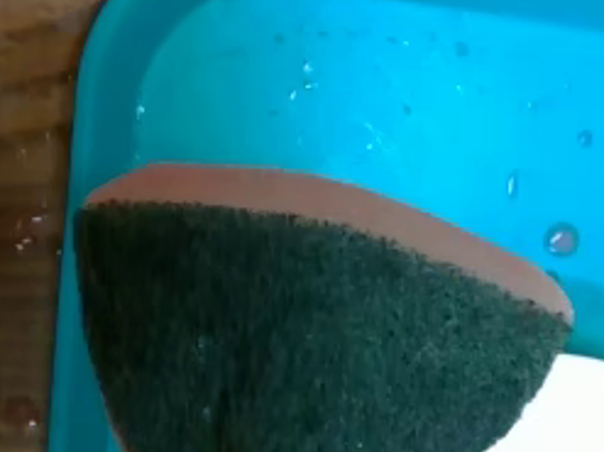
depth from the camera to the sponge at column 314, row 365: 86 millimetres
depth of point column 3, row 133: 201 millimetres
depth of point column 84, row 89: 188 millimetres
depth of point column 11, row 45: 199 millimetres
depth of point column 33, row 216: 205 millimetres
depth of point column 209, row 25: 203 millimetres
